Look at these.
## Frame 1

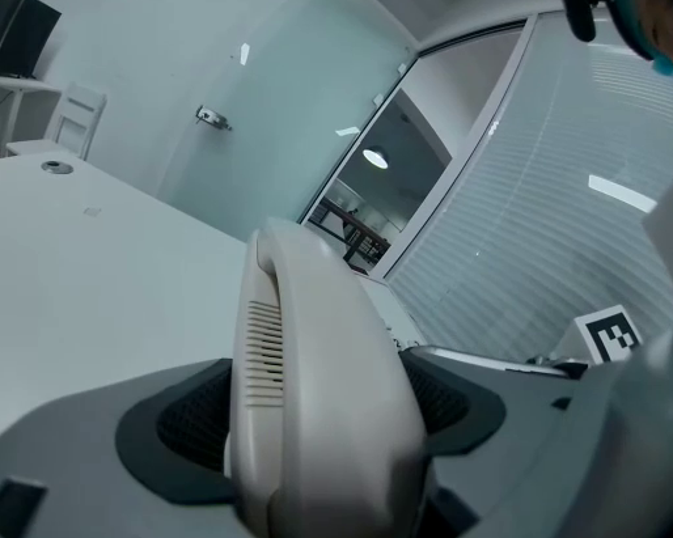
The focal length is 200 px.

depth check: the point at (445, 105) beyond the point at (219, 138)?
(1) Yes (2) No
1
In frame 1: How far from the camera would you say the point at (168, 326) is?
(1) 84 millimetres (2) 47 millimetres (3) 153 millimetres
3
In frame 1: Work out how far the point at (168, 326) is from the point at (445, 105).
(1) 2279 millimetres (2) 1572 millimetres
1
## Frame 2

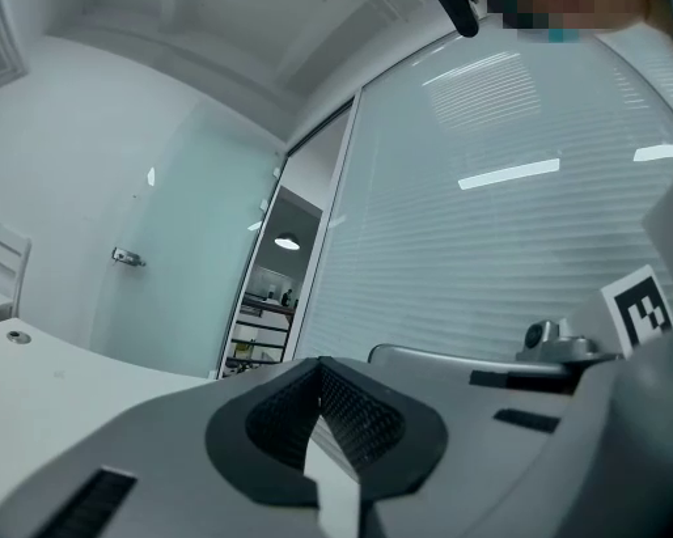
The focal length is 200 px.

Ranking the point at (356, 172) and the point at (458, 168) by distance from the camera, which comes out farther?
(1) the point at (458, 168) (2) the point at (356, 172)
2
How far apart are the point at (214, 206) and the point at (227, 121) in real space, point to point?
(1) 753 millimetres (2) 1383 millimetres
1
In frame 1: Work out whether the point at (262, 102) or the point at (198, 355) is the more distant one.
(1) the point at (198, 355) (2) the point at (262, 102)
2
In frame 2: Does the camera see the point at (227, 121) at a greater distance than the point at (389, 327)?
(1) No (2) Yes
2
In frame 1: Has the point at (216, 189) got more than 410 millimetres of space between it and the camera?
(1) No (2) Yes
2
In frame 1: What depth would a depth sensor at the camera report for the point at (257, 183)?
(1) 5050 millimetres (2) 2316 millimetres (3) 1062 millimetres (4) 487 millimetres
3
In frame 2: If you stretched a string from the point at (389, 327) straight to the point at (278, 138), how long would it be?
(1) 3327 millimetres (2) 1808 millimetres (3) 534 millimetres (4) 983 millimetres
2
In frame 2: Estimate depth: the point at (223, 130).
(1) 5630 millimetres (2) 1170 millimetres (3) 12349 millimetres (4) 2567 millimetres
2
